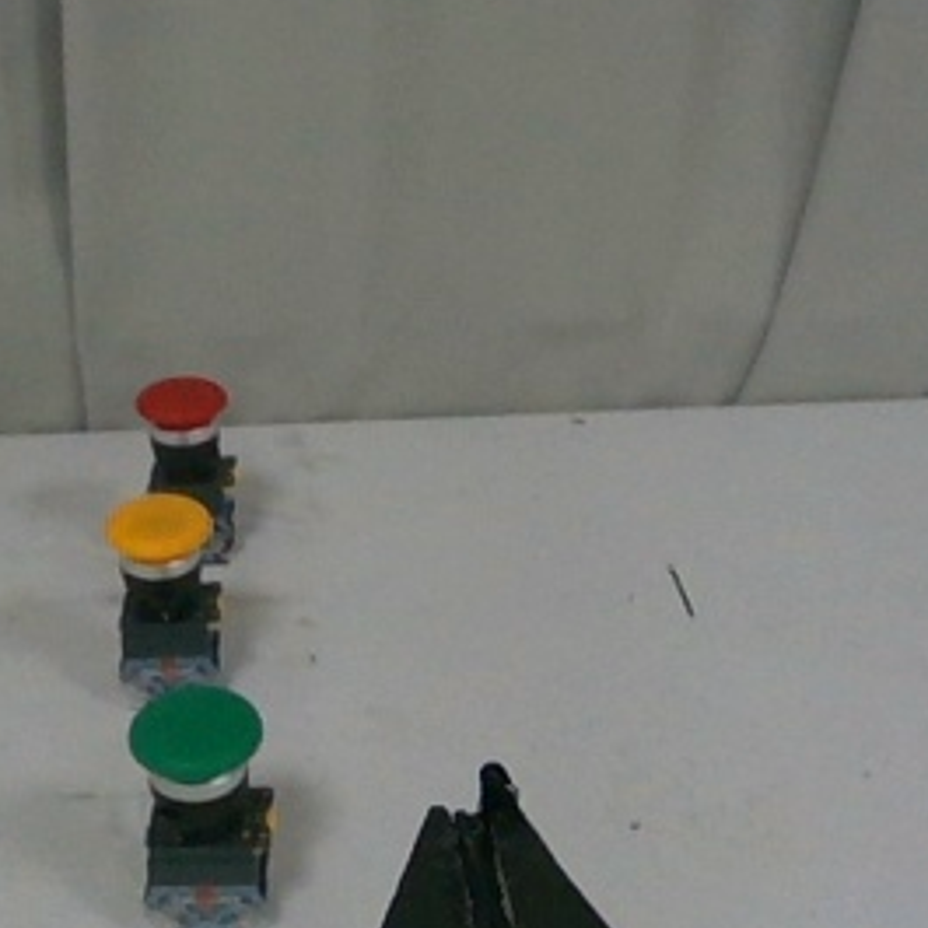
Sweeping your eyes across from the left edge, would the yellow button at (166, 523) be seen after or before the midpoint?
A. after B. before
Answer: B
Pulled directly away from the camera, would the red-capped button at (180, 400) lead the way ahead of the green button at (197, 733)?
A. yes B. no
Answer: A
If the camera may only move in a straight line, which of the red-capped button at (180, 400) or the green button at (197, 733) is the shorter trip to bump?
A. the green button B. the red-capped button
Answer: A
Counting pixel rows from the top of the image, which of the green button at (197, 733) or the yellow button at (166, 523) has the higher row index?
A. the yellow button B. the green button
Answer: B
